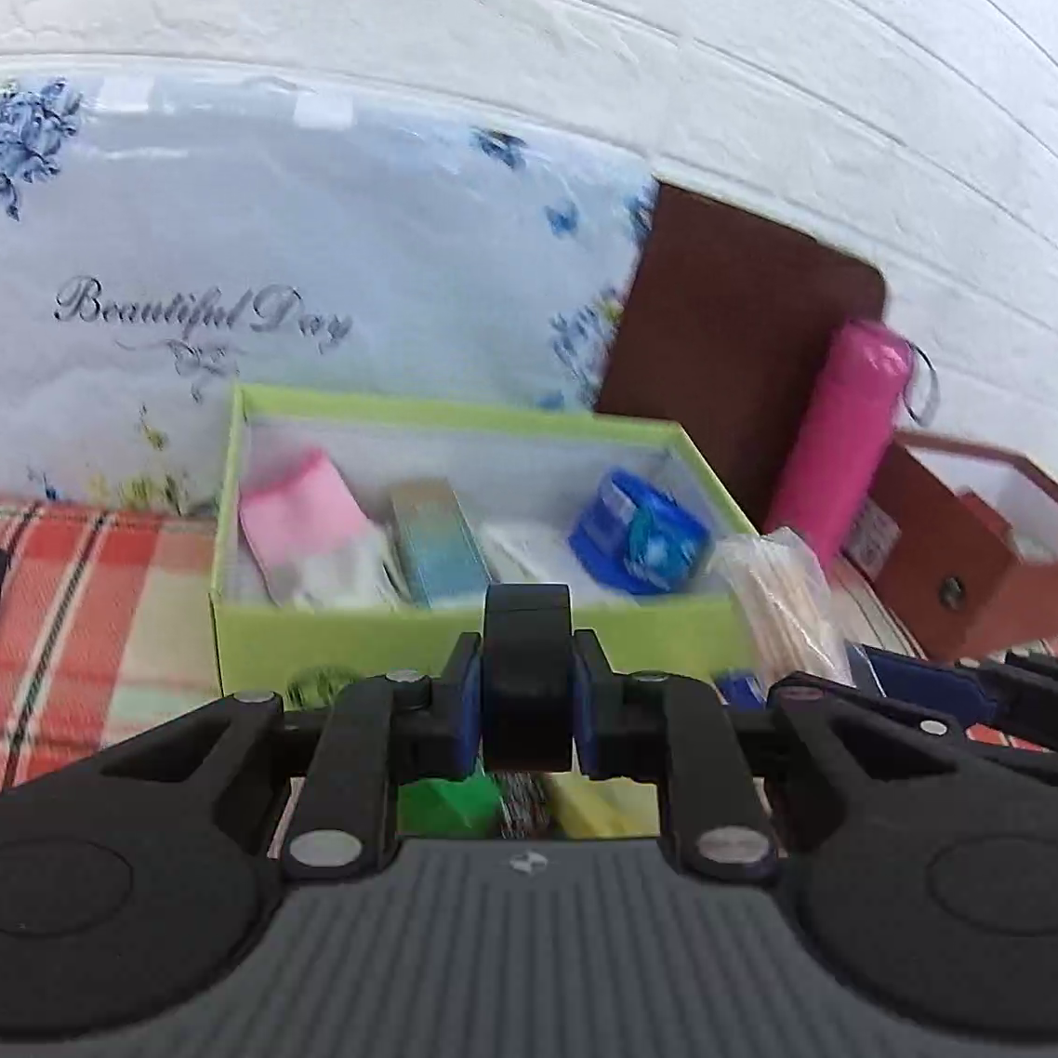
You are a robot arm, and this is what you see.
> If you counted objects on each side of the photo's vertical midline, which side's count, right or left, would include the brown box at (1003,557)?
right
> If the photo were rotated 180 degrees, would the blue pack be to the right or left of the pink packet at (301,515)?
left
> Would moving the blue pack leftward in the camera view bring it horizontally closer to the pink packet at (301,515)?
yes
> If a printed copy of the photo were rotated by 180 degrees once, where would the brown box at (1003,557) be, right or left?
left
